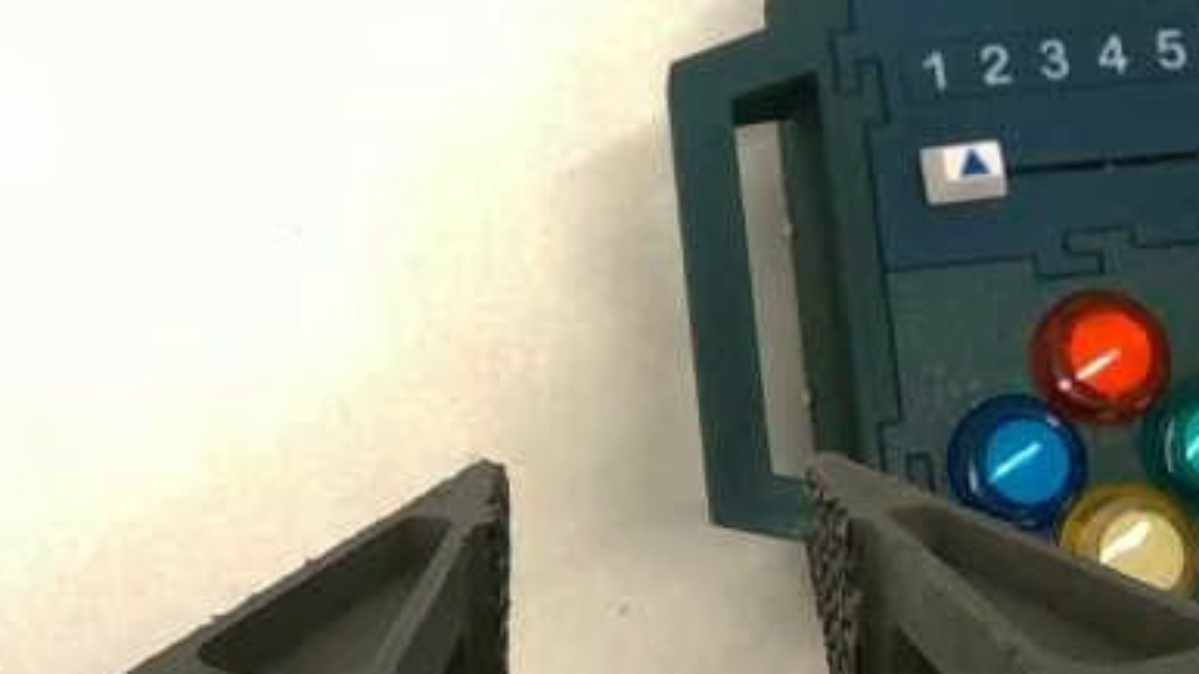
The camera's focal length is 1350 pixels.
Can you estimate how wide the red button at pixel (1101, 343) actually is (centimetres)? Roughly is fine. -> It measures about 3 cm.
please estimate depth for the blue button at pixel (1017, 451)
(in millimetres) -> I'd estimate 313 mm.
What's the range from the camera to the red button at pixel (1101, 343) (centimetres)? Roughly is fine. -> It's roughly 32 cm from the lens.
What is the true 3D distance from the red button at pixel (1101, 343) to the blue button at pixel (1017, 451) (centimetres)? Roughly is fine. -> Looks like 3 cm.
